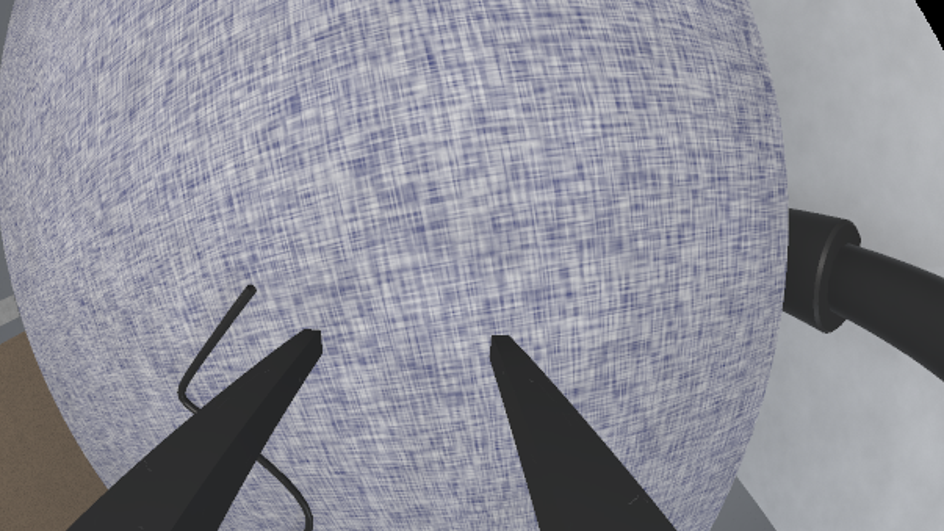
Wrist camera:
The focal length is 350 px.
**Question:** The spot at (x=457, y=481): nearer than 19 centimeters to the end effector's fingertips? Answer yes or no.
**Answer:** Yes.

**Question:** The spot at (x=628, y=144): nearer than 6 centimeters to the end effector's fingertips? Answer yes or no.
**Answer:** No.

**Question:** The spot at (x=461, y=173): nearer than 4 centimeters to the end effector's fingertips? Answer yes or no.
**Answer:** No.

